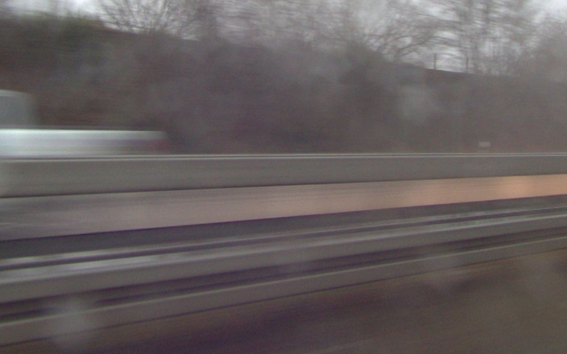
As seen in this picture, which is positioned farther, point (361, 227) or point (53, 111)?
point (53, 111)

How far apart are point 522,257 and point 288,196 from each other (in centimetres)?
352

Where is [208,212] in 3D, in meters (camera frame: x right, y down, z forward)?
(-0.47, 0.21, 3.52)

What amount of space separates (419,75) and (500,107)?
197 inches

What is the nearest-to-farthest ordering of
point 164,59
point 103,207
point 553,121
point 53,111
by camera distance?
point 103,207 → point 53,111 → point 164,59 → point 553,121

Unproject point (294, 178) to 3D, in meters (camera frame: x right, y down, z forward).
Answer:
(0.07, 0.01, 3.70)

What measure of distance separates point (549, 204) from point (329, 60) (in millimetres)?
21561

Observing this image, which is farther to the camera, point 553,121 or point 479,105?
point 553,121

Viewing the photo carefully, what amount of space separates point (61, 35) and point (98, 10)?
187cm

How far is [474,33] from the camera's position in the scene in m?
34.2

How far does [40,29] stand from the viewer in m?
20.0

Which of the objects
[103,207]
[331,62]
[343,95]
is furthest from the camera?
[331,62]

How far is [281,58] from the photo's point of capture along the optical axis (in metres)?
24.0

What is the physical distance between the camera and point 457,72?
3754 centimetres

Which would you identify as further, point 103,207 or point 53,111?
point 53,111

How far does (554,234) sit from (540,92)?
35.8 m

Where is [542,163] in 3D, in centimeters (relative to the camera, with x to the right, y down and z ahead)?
(247, -13, 553)

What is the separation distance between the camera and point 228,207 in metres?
3.81

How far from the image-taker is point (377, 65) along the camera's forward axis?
89.4ft

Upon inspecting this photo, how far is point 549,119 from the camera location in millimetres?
37314

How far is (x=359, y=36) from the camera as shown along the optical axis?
27.5 meters

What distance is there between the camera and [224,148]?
3.42m

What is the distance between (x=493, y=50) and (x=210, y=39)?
1908cm
